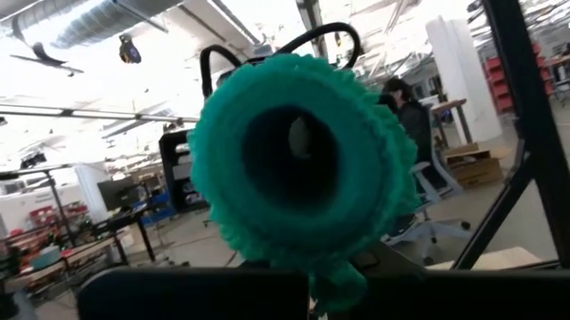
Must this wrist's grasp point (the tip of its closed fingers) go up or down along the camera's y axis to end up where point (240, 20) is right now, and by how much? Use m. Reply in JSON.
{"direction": "up", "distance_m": 1.671}

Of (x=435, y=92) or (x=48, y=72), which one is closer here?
(x=48, y=72)

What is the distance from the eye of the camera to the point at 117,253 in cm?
339.4

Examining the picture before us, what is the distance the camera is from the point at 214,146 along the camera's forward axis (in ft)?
0.238

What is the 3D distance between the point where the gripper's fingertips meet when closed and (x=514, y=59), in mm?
491

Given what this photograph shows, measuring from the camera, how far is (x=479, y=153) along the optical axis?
10.587ft

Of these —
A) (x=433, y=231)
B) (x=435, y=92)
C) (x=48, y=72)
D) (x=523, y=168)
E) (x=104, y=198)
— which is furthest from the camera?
(x=435, y=92)

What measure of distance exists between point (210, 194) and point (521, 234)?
268.9 centimetres

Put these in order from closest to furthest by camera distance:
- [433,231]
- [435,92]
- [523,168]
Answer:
[523,168]
[433,231]
[435,92]

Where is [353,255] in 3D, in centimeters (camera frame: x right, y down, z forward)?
(1.5, 2.1, 6.6)

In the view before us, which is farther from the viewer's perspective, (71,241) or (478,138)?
(478,138)

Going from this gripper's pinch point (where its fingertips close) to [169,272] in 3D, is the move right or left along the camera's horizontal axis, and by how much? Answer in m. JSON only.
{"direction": "left", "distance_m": 0.024}

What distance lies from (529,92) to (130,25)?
10.004 feet

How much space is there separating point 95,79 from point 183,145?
4.374 m

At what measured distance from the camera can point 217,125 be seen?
0.072 metres

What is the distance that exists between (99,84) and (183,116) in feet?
4.392

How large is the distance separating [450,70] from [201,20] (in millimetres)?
3471

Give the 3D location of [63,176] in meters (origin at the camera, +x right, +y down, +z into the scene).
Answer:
(-3.035, 0.193, 3.885)

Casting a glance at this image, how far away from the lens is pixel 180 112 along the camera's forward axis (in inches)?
190.96

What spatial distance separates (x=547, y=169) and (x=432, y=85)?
468.9cm

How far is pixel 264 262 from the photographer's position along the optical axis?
0.201 ft

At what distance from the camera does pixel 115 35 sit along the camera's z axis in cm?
269.3

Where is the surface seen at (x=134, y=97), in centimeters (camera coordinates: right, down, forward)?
(-232.2, -99.6, 438.7)

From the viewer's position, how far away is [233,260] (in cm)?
329.3

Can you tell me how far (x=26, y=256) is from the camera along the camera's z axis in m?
2.838

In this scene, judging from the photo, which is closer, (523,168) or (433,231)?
(523,168)

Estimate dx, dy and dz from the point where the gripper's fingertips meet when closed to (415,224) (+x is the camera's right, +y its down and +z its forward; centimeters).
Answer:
(101.8, 47.8, 218.6)
